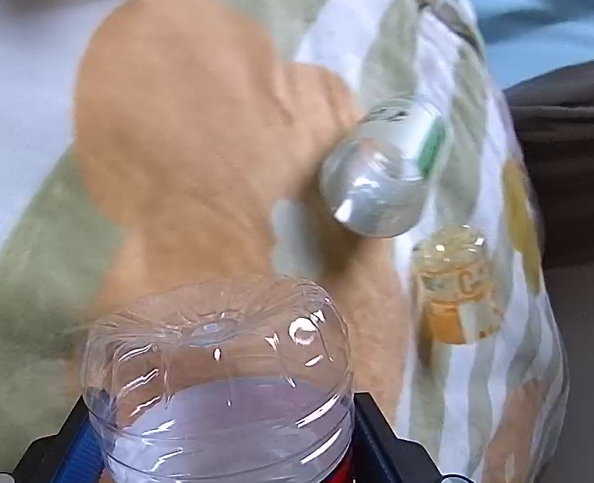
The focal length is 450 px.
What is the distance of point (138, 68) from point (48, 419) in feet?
0.450

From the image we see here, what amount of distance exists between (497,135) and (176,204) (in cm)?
52.6

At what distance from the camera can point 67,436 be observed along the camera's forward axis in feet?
0.270

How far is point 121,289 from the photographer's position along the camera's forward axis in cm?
14.2

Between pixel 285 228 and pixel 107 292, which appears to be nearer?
pixel 107 292

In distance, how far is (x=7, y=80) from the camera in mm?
119

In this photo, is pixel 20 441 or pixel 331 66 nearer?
pixel 20 441

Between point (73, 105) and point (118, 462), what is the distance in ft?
0.393

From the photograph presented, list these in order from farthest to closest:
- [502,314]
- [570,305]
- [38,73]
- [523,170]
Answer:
[570,305] → [523,170] → [502,314] → [38,73]

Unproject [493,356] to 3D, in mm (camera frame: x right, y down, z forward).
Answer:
(242, 130, 496)

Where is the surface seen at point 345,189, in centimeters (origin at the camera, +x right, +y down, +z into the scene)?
(2.8, -2.9, 25.1)

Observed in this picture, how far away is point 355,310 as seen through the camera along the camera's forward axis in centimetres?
25.8

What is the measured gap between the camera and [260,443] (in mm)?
76

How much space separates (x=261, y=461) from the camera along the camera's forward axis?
0.246ft

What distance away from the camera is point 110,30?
0.158m

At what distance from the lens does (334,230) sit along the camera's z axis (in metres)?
0.258

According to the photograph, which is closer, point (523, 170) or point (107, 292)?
point (107, 292)

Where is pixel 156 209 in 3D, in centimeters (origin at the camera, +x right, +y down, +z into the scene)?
(-5.2, -1.3, 16.1)

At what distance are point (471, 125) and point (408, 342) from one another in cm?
31.3

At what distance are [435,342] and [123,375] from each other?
32.2 cm

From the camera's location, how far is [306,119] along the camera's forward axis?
0.861 ft

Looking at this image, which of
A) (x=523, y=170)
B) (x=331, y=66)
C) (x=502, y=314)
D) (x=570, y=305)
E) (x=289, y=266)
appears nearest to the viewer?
(x=289, y=266)

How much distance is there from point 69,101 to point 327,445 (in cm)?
13.6
